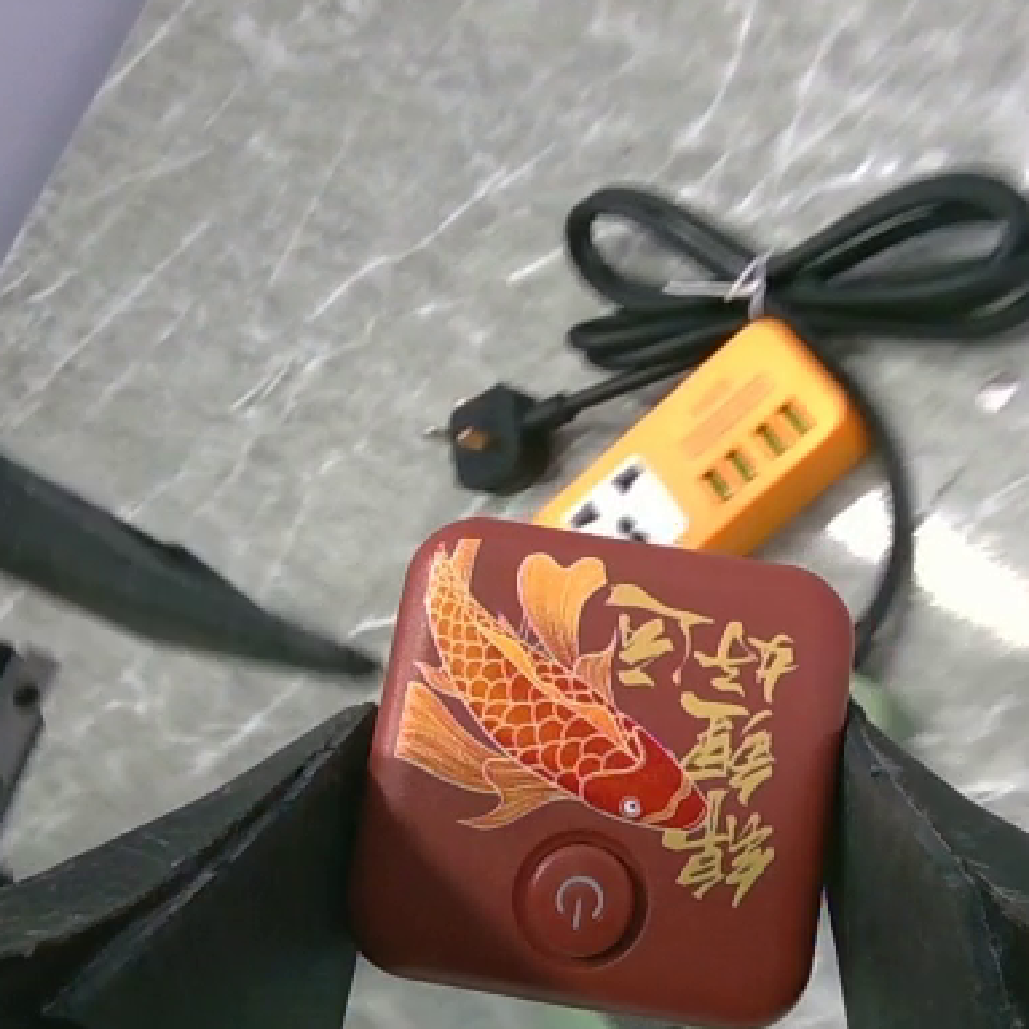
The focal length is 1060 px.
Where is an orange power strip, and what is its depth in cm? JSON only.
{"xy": [754, 435], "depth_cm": 33.1}
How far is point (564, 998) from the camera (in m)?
0.122
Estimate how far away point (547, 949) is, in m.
0.121
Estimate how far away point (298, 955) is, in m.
0.113
